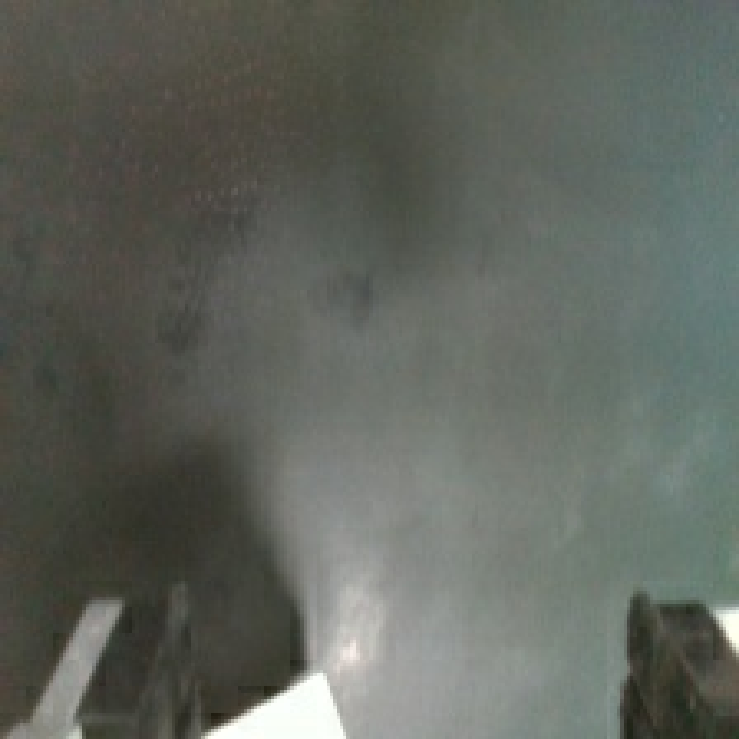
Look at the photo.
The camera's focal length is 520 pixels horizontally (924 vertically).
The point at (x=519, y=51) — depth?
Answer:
It's 4.8 inches away.
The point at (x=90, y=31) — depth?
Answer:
3.4 inches or so.
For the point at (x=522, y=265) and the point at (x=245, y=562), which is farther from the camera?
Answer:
the point at (x=522, y=265)
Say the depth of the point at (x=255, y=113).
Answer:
Estimated at 3.9 inches.
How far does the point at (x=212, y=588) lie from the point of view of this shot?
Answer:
Around 4.2 inches.
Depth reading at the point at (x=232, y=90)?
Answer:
I'd estimate 3.8 inches.
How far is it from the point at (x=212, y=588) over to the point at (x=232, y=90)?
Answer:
Close to 2.2 inches.
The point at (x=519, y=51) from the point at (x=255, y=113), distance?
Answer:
Roughly 2.4 inches.
